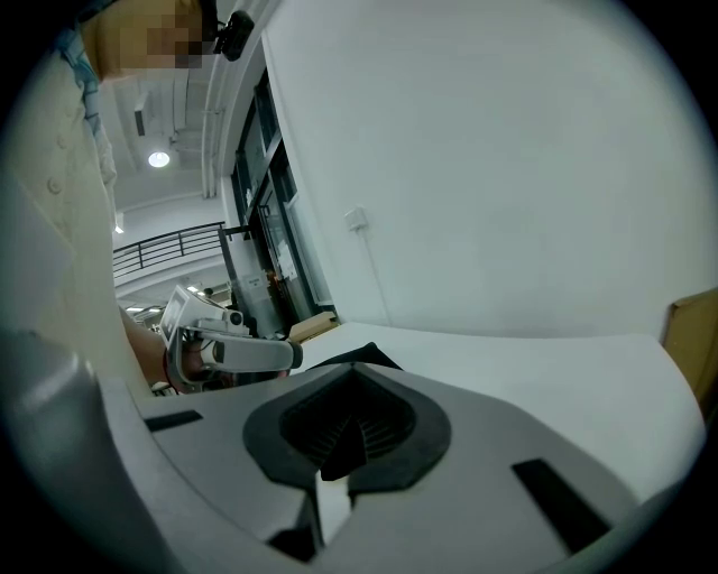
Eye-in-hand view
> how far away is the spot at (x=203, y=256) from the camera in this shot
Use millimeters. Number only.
3847
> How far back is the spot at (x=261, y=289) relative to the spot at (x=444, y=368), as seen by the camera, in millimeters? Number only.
2744
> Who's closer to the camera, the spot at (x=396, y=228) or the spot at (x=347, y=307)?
spot at (x=396, y=228)
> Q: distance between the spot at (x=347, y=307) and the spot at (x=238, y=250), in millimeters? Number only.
3114
